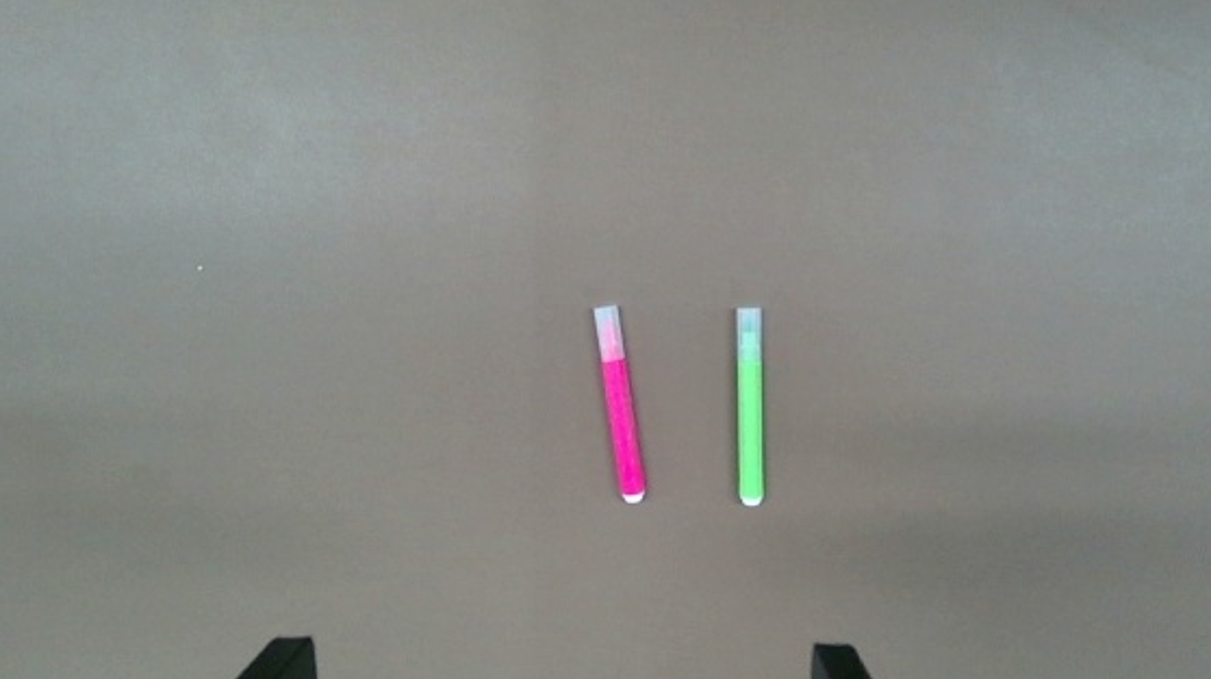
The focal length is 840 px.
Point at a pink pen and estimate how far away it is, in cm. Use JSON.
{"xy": [606, 317], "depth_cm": 55.1}
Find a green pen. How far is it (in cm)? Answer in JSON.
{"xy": [745, 317], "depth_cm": 54.6}
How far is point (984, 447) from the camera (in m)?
0.560
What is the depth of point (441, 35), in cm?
53.1
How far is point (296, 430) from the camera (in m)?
0.570
